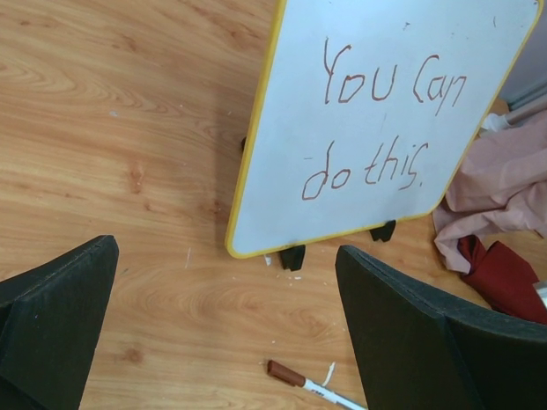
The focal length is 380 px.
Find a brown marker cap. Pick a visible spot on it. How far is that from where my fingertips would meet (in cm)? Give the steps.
Where the fingertips would meet: at (225, 250), depth ~ 14.9 cm
Brown marker cap: at (278, 370), depth ~ 37.0 cm
Ahead = object depth - fingertip depth = 37.0 - 14.9 = 22.1 cm
Right of the fingertips ~ 5.1 cm
Down from the fingertips ~ 14.6 cm
Total distance = sqrt(ahead**2 + right**2 + down**2) = sqrt(22.1**2 + 5.1**2 + 14.6**2) = 27.0 cm
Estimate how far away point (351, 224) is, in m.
0.447
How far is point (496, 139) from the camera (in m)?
0.614
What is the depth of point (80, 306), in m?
0.114
